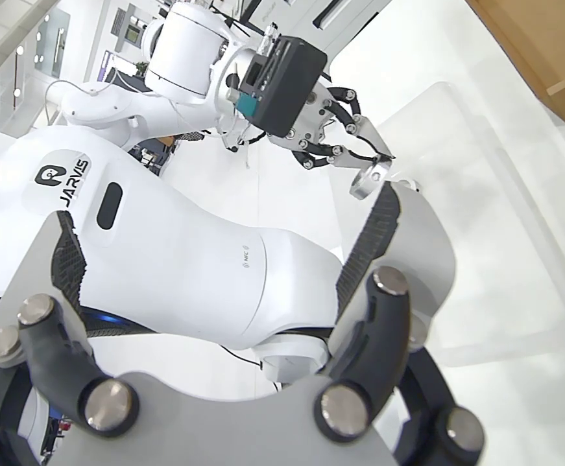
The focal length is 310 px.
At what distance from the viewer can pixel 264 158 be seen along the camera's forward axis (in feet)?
8.11

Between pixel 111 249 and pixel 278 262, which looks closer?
pixel 111 249

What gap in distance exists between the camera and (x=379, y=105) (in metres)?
0.60

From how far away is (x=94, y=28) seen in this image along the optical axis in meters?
4.54

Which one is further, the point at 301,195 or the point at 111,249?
the point at 301,195

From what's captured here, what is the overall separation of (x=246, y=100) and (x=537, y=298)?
34.8 centimetres

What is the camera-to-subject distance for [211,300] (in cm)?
46.1

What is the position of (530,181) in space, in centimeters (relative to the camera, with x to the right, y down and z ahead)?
(27.7, -5.7, 37.7)

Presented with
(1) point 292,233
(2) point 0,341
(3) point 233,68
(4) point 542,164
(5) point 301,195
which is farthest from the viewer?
(5) point 301,195

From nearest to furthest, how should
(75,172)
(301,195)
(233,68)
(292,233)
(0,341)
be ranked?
(0,341)
(233,68)
(75,172)
(292,233)
(301,195)

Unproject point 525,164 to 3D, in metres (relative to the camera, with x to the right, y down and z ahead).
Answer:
(0.279, -0.078, 0.385)

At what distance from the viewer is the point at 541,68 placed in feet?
1.28

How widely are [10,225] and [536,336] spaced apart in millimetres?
565

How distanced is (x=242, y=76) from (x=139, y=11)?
6.31 meters

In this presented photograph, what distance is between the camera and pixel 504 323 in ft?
1.19

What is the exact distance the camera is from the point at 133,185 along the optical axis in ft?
1.30

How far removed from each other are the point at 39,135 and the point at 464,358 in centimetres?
60.0

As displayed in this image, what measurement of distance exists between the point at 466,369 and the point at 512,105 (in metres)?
0.33

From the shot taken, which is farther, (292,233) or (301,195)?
(301,195)

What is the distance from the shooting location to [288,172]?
209.7 cm

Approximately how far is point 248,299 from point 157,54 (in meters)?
0.36

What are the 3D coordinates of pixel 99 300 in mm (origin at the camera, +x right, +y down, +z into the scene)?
(-225, 85, 356)

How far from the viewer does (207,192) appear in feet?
10.76
